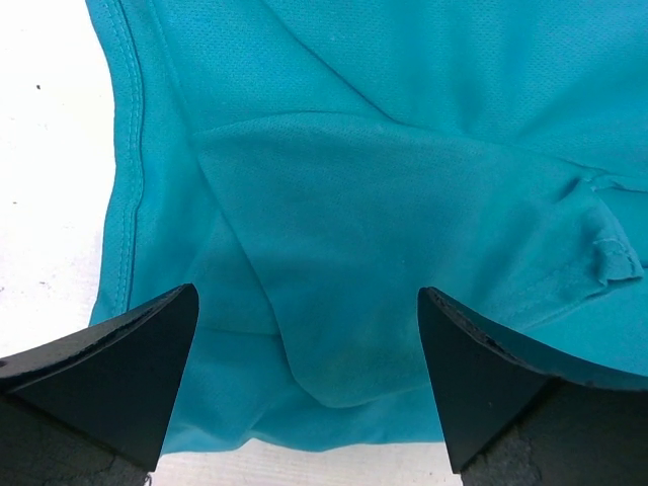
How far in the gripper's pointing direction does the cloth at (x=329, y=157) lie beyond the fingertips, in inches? About 2.0 inches.
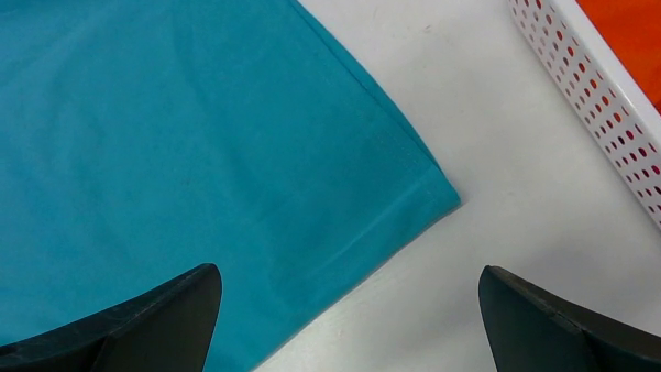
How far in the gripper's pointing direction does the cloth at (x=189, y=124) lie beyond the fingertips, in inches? About 7.1 inches.
